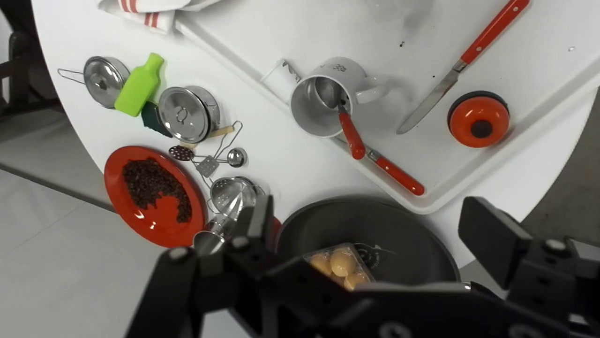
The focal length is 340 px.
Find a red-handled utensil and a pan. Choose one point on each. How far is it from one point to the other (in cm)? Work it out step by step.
Red-handled utensil: at (399, 175), depth ~ 53.1 cm
Pan: at (399, 227), depth ~ 58.7 cm
Difference in the image plane ~ 9.1 cm
Depth difference = 58.7 - 53.1 = 5.6 cm
Distance = sqrt(difference in the image plane**2 + depth difference**2) = sqrt(9.1**2 + 5.6**2) = 10.7 cm
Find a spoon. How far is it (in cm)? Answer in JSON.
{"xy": [348, 126], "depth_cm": 39.1}
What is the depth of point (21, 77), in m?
1.142
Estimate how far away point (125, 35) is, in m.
0.590
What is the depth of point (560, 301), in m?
0.084
